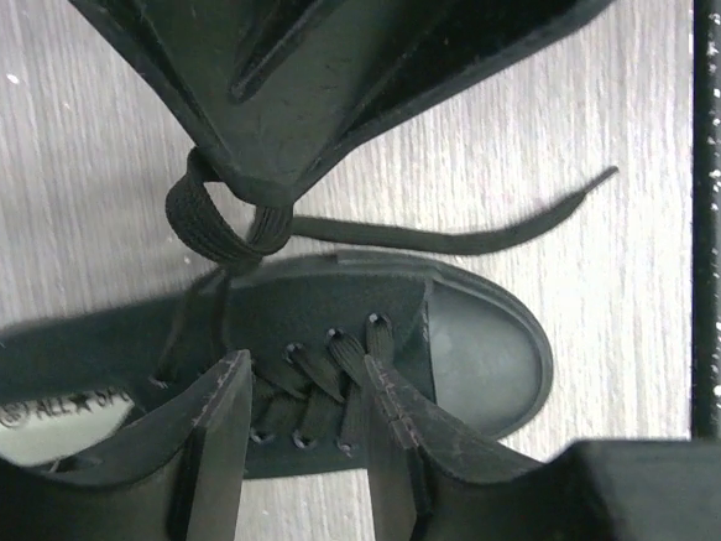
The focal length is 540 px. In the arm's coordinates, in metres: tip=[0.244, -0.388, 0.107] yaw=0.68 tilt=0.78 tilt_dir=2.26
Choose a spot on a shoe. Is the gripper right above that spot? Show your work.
Shoe: at (318, 310)
Where the gripper would land: (304, 334)
Error right in the picture ~ 0.006 m
Error up in the picture ~ 0.008 m
Picture right, in the arm's axes = (cos(yaw), sin(yaw)) = (cos(0.68), sin(0.68)) = (0.778, 0.629)
Picture up, in the arm's axes = (-sin(yaw), cos(yaw)) = (-0.629, 0.778)
Move = error right * picture right + error up * picture up = 0.006 * (0.778, 0.629) + 0.008 * (-0.629, 0.778) = (0.000, 0.010) m
Goal = tip + move = (0.244, -0.388) + (0.000, 0.010) = (0.244, -0.378) m
Length of the move = sqrt(0.000**2 + 0.010**2) = 0.010 m
Lined up (within 0.02 m)? 0.010 < 0.02, so yes
